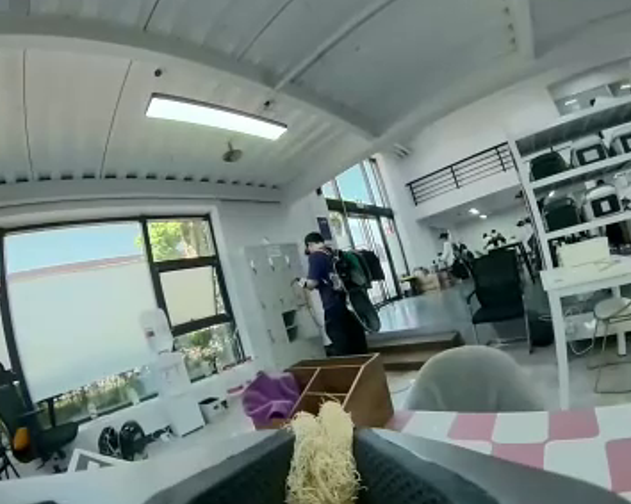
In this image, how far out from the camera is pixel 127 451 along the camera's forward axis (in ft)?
5.24

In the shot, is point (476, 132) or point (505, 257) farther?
point (476, 132)

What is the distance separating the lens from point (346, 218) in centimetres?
552.5

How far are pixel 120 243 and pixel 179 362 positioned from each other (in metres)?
1.65

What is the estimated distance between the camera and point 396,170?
625.8 centimetres

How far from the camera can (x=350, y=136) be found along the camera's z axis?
3351 millimetres

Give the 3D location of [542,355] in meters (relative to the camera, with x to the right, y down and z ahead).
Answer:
(2.015, 0.843, 1.811)

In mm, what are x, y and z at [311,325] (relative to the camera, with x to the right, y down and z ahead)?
(-64, 958, 3445)

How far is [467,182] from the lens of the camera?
18.223ft

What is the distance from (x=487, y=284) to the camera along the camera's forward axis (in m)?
2.40

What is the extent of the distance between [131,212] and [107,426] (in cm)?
240.7

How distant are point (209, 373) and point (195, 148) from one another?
2712mm

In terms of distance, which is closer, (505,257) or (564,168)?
(564,168)

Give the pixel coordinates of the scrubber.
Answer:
[323, 474]

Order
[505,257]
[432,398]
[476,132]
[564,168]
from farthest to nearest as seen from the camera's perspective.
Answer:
[476,132]
[505,257]
[564,168]
[432,398]

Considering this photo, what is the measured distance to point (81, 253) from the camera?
256.7 centimetres

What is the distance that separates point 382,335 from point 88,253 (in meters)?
3.73

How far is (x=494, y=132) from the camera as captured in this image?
539.1 centimetres
